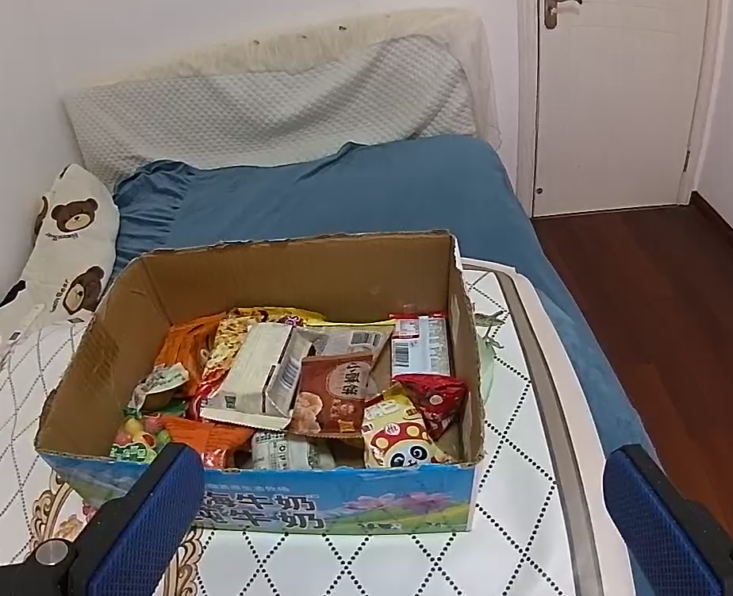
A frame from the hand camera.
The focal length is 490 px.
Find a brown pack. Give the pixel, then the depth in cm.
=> (330, 396), 37.4 cm
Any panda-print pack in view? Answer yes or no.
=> Yes
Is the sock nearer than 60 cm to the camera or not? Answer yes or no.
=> I can't find the sock in this picture.
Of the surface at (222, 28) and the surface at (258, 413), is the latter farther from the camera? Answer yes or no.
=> No
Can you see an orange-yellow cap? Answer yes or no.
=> No
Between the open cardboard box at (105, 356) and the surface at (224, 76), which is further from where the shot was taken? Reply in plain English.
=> The surface at (224, 76) is the farther one.
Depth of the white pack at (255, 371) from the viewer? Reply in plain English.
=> The white pack at (255, 371) sits about 38.6 cm away.
